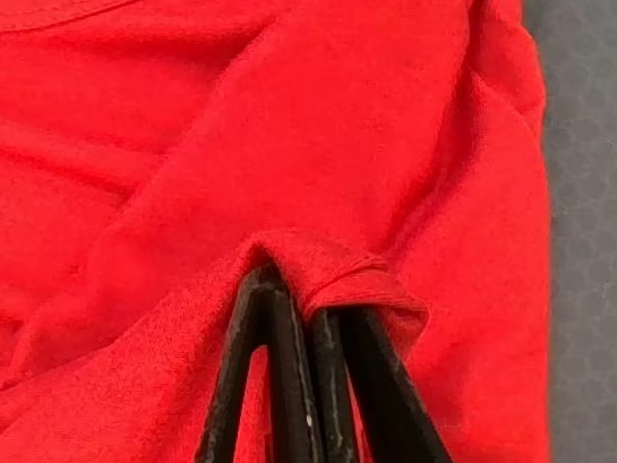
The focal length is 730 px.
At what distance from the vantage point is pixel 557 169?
0.207 meters

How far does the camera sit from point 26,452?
0.471 feet

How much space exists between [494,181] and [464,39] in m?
0.035

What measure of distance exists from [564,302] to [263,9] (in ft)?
0.366

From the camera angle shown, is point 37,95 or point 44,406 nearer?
point 44,406

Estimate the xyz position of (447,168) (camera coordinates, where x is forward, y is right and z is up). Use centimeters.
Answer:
(18.7, 3.4, 1.5)

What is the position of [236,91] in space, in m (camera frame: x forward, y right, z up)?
(0.169, -0.017, 0.032)

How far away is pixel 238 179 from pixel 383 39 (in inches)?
1.90

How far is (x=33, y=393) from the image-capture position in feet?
0.531

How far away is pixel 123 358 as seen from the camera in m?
0.142

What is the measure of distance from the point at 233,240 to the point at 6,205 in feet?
0.236

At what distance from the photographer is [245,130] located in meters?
0.168

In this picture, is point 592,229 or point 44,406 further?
point 592,229

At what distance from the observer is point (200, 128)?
17.0 cm

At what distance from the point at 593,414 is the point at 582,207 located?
0.056m

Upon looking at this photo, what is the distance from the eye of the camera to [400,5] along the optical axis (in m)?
0.178

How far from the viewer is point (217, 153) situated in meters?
0.169

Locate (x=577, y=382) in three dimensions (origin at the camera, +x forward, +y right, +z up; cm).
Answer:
(20.2, 7.2, -4.1)

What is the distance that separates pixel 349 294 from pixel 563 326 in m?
0.107

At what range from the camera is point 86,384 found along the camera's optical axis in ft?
0.473
